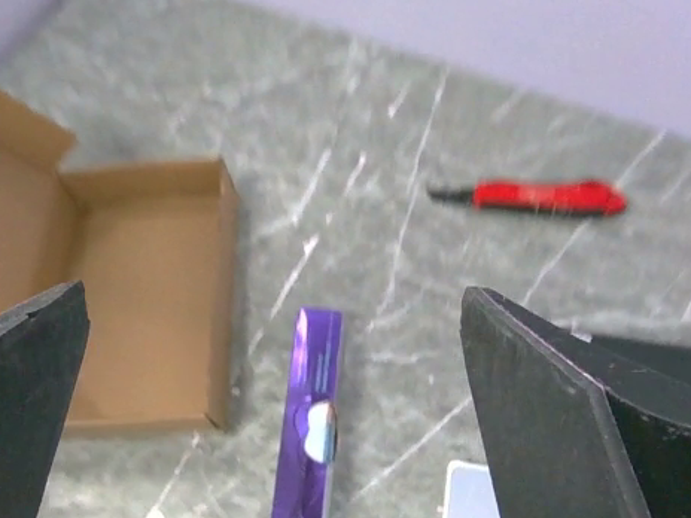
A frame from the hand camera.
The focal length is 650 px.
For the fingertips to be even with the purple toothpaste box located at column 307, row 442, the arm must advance 11 cm.
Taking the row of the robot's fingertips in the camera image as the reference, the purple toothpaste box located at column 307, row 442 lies below it.
